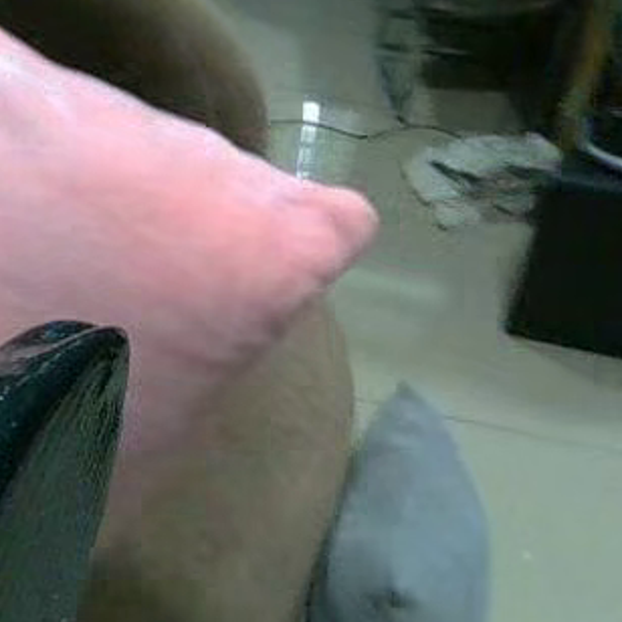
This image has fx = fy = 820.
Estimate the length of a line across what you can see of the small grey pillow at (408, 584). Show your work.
Actual size ≈ 12.8 cm
Edge pixels: (319, 574), (487, 594)
Size in pixels = √((487 - 319)² + (594 - 574)²) = 169 px
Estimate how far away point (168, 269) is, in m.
0.231
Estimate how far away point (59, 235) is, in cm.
22.2
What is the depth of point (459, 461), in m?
0.716
